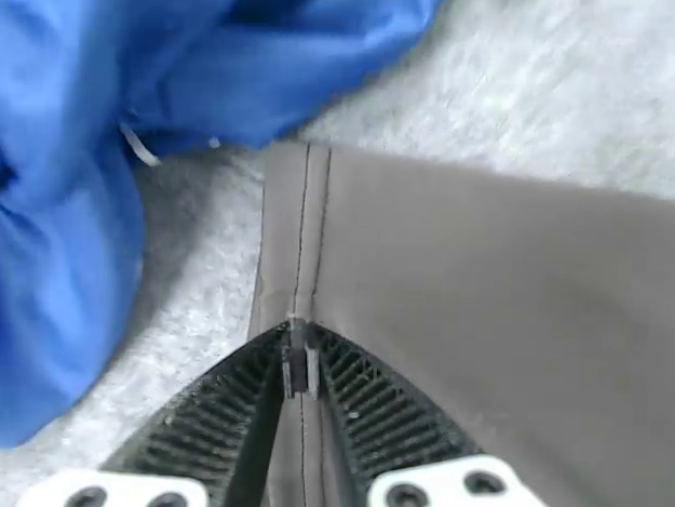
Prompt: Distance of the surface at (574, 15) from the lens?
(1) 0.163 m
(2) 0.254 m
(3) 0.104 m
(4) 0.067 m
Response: (1)

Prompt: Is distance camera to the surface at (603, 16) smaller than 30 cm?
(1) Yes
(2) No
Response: (1)

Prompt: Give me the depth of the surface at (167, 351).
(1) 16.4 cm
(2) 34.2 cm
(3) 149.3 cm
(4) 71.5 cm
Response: (1)

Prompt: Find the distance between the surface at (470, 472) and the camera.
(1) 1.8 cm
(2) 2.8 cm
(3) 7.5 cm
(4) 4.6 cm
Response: (3)

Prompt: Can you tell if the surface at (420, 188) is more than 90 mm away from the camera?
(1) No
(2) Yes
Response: (2)

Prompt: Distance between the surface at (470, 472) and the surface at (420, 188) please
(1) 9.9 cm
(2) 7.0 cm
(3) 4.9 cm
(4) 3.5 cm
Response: (1)

